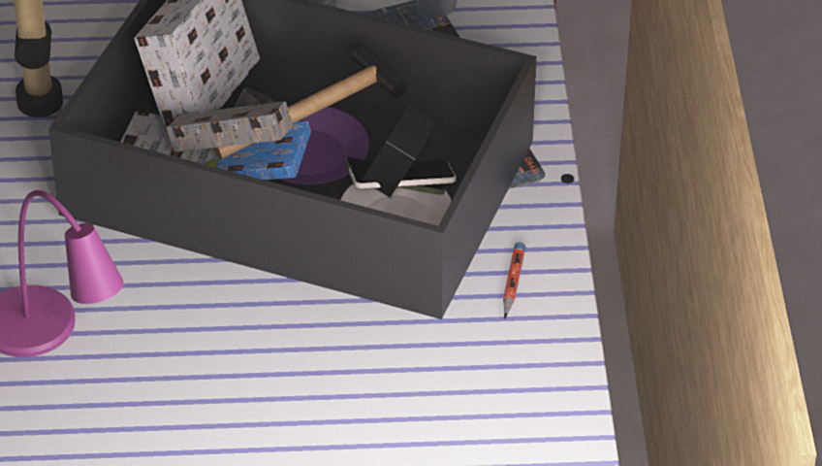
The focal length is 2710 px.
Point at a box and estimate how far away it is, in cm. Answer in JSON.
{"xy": [230, 126], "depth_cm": 385.0}
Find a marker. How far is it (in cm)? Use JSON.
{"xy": [513, 277], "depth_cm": 387.0}
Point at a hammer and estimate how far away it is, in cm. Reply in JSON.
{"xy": [340, 90], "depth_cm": 395.5}
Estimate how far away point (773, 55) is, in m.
5.705
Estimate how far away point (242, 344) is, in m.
3.797
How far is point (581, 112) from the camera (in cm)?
557.4
